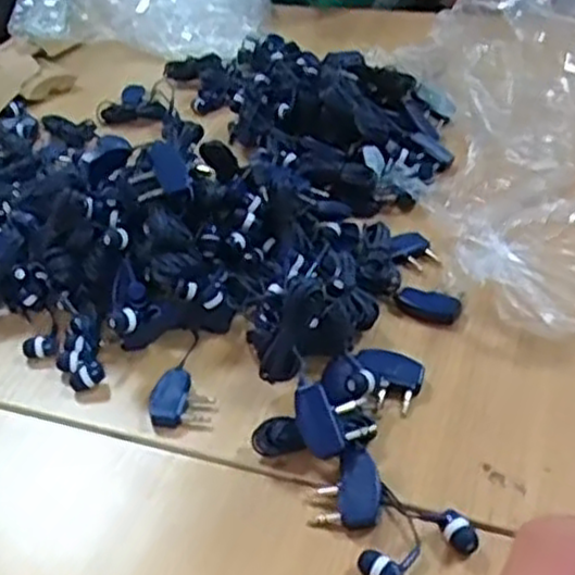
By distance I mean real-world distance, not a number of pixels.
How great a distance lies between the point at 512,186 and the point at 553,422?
0.649 ft

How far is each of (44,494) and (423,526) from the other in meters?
0.177

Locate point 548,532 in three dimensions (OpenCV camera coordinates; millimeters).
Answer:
(49, 46, 158)

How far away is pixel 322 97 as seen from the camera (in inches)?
23.20

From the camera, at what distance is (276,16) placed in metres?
0.884

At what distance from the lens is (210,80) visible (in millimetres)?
718

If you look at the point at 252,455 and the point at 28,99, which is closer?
the point at 252,455

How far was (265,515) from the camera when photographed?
37.4cm

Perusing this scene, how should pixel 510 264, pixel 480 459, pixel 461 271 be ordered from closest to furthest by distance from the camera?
pixel 480 459, pixel 510 264, pixel 461 271

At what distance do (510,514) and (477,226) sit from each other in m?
0.174

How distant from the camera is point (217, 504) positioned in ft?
1.244

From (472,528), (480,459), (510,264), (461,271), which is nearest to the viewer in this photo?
(472,528)

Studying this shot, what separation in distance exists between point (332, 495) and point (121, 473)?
0.102 metres

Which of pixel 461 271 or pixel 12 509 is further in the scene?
pixel 461 271

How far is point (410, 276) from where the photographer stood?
50.4 centimetres

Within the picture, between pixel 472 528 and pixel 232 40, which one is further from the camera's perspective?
pixel 232 40

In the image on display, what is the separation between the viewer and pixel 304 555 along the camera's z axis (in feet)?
1.168

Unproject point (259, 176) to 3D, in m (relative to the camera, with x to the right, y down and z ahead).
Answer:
(-0.018, -0.069, 0.505)

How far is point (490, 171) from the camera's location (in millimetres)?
581

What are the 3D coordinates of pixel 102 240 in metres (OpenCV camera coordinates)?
(-0.106, -0.027, 0.465)

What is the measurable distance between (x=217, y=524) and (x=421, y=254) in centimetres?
21.8

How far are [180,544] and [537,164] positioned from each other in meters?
0.334

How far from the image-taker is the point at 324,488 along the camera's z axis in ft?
1.236
